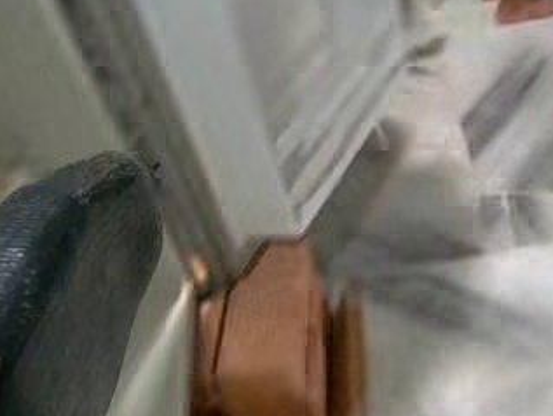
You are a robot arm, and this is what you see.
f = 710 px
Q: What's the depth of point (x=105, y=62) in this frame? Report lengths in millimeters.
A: 616 mm
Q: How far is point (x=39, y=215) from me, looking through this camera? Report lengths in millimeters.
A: 75 mm
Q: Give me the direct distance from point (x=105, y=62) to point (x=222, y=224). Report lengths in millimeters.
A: 259 mm
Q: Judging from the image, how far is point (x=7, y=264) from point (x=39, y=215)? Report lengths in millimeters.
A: 8 mm
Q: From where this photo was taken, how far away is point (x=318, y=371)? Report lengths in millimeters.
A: 873 mm
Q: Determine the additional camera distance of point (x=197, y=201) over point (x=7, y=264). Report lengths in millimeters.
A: 711 mm
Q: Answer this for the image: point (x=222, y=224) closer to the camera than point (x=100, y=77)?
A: no
